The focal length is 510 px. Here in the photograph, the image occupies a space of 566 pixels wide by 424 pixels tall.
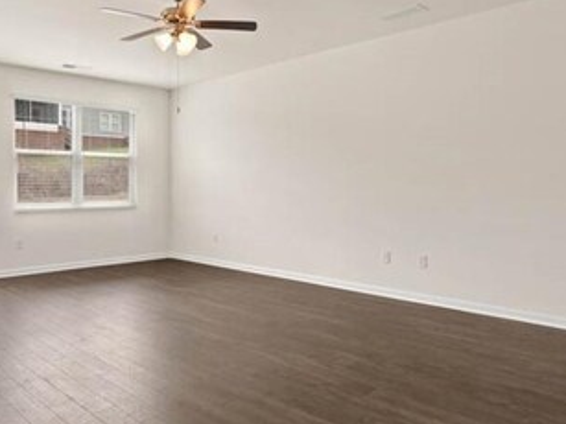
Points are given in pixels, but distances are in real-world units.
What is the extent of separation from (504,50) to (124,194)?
5601 millimetres

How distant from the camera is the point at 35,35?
503cm

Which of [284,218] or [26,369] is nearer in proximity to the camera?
[26,369]

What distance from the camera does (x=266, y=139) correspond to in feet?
22.0

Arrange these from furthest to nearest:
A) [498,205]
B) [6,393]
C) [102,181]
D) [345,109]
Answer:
[102,181]
[345,109]
[498,205]
[6,393]

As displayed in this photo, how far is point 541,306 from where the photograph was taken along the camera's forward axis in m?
4.58

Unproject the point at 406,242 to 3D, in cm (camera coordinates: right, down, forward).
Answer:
(128, 30, 542)

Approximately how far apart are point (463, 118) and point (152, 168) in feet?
16.1

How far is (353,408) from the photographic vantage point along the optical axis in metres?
2.89

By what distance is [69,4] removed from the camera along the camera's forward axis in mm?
4121

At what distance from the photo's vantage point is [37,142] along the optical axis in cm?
668

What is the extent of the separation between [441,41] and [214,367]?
3719mm

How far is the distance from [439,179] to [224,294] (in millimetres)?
2571

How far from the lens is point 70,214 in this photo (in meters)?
7.04

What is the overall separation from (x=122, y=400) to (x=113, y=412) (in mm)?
143

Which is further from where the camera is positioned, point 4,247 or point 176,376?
point 4,247

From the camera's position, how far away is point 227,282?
6.23m

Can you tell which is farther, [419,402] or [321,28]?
[321,28]

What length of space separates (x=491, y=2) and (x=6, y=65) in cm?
566

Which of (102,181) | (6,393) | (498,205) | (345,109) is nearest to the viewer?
(6,393)

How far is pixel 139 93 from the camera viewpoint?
25.3ft

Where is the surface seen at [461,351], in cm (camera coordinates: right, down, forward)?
(130, 101, 387)

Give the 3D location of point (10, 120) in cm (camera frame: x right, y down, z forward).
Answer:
(-355, -119, 633)
